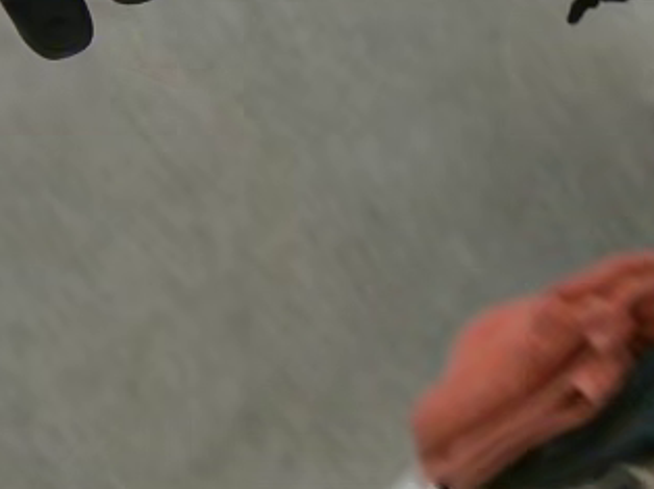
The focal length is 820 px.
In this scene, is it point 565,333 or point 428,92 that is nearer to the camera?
point 565,333

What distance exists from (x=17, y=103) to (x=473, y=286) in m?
0.620

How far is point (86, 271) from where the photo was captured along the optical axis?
759mm

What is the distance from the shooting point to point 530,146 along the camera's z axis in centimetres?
130.4

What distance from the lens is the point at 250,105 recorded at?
0.948m

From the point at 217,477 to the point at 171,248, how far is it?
0.742 ft

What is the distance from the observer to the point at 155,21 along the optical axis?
2.940 ft

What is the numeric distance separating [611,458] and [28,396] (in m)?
0.465

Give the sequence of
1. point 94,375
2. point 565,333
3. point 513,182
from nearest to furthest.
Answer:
1. point 565,333
2. point 94,375
3. point 513,182

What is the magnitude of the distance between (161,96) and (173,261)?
18.1 cm

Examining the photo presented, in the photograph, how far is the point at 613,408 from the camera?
542 mm

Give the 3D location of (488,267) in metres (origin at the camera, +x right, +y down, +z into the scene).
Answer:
(0.228, 0.032, 1.141)

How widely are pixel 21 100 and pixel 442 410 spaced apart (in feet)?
1.554

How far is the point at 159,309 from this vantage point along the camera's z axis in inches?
31.27

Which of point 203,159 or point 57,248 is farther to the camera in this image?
point 203,159

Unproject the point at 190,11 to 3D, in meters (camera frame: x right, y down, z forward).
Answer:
(-0.153, -0.264, 0.934)

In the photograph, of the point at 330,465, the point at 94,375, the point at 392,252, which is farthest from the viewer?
the point at 392,252

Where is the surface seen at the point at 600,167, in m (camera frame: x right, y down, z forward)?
(0.492, -0.139, 1.440)

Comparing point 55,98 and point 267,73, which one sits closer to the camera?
point 55,98

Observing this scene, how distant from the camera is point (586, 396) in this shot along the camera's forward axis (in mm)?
529

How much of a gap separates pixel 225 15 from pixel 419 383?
0.495 metres

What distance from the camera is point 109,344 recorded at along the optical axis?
2.465 feet

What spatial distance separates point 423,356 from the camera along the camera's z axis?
3.293 feet
